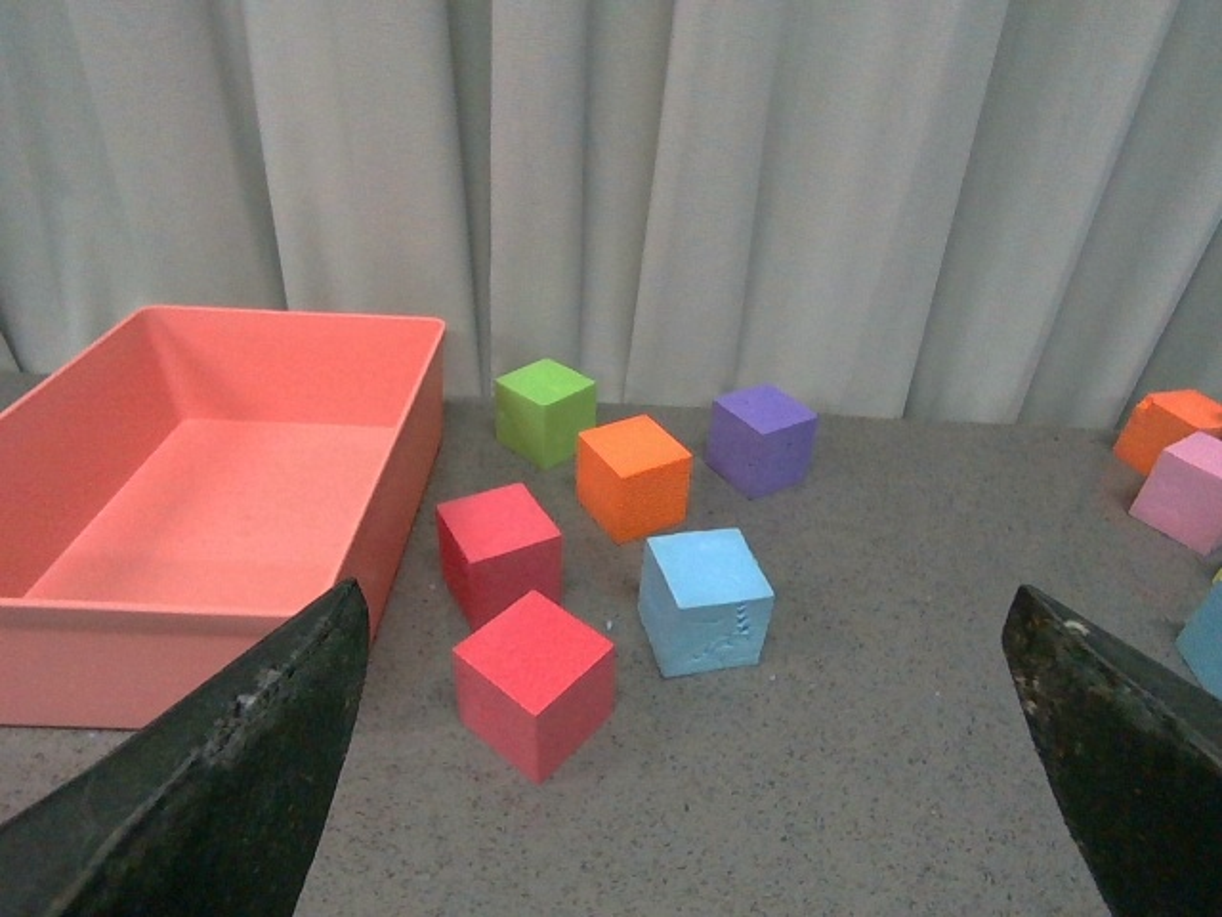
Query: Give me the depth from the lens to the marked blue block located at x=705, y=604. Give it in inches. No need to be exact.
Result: approximately 17 inches
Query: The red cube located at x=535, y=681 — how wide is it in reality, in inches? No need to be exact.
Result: approximately 3 inches
